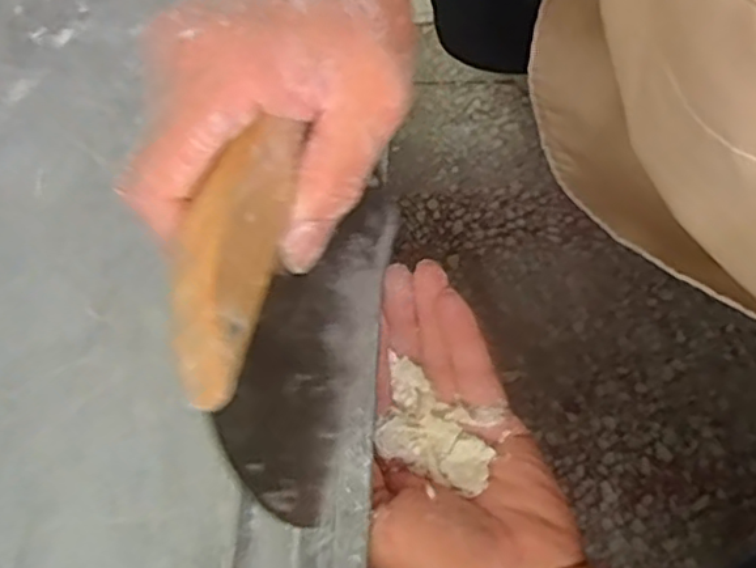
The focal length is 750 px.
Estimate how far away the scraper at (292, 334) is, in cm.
25.6
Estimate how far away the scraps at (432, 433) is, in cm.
34.1
